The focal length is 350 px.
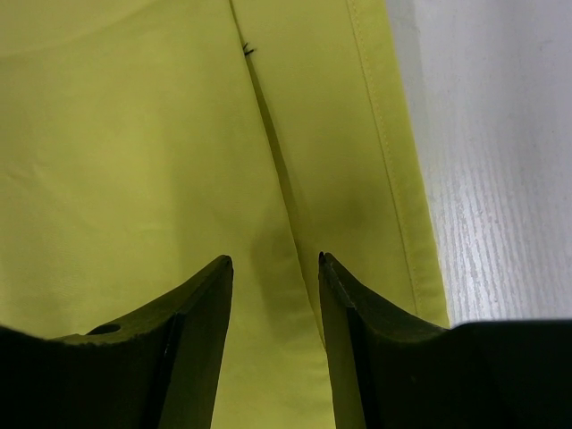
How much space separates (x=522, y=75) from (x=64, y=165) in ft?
0.741

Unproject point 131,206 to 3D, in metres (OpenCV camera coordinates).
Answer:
(-0.082, -0.006, 0.186)

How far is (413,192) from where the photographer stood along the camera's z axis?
5.96 inches

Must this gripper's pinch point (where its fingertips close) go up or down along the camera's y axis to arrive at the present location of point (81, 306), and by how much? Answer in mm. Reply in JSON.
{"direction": "down", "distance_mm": 32}

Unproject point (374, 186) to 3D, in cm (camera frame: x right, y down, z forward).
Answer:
(3.8, -1.3, 15.4)

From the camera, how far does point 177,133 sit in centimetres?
17.4

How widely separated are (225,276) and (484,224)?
0.108 metres

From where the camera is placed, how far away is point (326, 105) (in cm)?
15.4

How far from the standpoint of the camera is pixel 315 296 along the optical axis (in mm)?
167

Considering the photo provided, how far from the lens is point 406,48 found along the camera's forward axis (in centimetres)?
14.5

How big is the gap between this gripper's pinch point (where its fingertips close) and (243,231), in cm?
3.0

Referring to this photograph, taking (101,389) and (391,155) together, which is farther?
(391,155)

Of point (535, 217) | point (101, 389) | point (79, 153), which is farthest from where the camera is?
point (79, 153)

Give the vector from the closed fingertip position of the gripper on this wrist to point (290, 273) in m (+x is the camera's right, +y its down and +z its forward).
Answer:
(0.007, 0.007, 0.019)

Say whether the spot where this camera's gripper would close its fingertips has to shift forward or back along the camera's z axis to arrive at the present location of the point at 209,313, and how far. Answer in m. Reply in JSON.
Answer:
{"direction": "back", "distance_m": 0.047}

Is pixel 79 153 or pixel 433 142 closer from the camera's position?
pixel 433 142

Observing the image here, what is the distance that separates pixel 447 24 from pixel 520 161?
63mm

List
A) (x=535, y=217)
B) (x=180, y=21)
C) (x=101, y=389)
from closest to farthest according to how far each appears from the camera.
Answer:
(x=101, y=389) < (x=535, y=217) < (x=180, y=21)

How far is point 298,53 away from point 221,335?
0.118 meters

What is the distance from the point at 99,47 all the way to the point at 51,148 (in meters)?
0.062

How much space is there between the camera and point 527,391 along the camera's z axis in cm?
2.9

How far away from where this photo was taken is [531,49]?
136 millimetres

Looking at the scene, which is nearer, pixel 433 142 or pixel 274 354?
pixel 433 142

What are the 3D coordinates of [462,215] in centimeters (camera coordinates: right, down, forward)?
(7.4, -0.1, 14.9)

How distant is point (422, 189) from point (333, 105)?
0.052 m

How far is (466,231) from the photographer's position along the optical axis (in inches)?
5.86

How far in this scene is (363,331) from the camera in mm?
72
